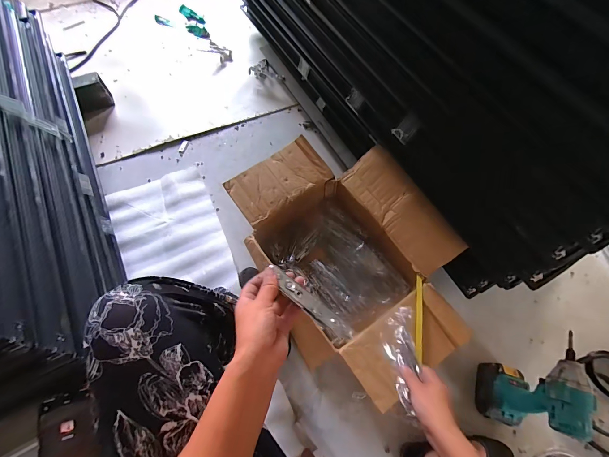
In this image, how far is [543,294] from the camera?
853 mm

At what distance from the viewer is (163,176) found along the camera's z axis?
0.961m

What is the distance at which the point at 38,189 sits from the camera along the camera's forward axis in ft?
1.721

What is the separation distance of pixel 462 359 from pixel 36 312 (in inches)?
35.84

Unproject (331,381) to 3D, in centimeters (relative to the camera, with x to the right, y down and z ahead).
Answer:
(6.8, 38.6, 74.0)

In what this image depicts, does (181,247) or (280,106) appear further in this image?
(280,106)

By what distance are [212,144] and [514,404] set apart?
43.51 inches

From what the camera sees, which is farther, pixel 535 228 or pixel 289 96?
pixel 289 96

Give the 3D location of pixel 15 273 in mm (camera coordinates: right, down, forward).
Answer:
(-383, 60, 389)

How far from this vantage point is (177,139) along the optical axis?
1.024 metres

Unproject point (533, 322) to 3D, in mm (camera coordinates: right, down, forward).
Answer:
(650, 267, 835)

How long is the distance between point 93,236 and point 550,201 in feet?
2.812

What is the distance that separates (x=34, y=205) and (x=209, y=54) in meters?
0.959

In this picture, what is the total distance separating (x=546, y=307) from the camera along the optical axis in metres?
0.846

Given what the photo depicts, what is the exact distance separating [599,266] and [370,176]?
30.54 inches

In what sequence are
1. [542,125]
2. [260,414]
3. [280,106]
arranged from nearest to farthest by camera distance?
[260,414]
[542,125]
[280,106]

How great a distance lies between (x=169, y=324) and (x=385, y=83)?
24.38 inches

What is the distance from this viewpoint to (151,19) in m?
1.260

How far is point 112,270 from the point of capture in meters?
0.653

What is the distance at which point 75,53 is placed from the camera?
3.758 feet

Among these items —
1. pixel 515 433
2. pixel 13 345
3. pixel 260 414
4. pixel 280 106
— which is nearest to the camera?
pixel 260 414

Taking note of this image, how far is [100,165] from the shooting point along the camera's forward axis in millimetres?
962

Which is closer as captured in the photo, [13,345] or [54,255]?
[13,345]
